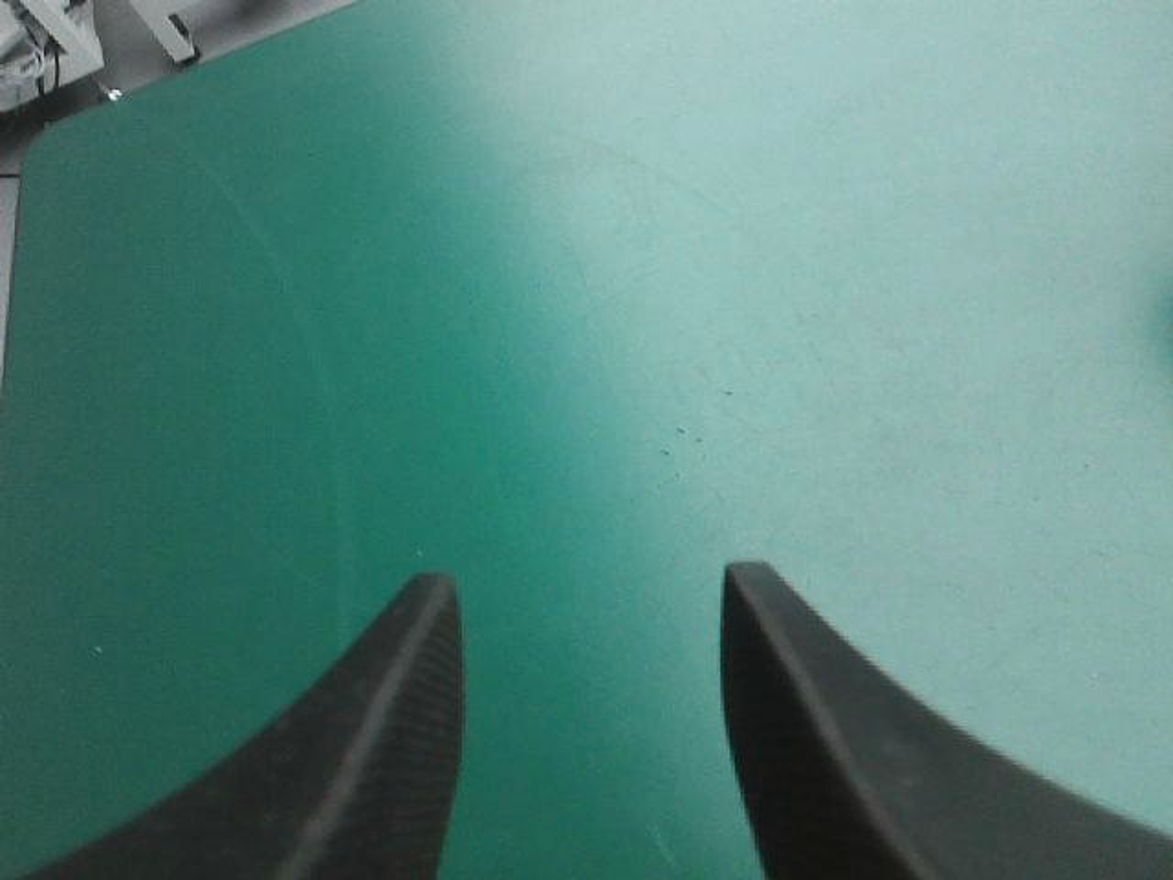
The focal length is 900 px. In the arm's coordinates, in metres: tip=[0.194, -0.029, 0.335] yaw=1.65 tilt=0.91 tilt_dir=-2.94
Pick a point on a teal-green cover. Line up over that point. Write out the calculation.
Teal-green cover: pixel (789, 257)
Going straight down, the gripper lands at: (702, 829)
Offset right in the image ≈ 0.069 m
Offset up in the image ≈ 0.257 m
Image right, in the arm's axes = (cos(yaw), sin(yaw)) = (cos(1.65), sin(1.65)) = (-0.079, 0.997)
Image up, in the arm's axes = (-sin(yaw), cos(yaw)) = (-0.997, -0.079)
Move = offset right * image right + offset up * image up = 0.069 * (-0.079, 0.997) + 0.257 * (-0.997, -0.079) = (-0.262, 0.048) m
Goal = tip + move = (0.194, -0.029) + (-0.262, 0.048) = (-0.068, 0.019) m
Length of the move = sqrt((-0.262)^2 + 0.048^2) = 0.266 m
Lined up to begin with (within 0.02 m)? 0.266 >= 0.02, so no
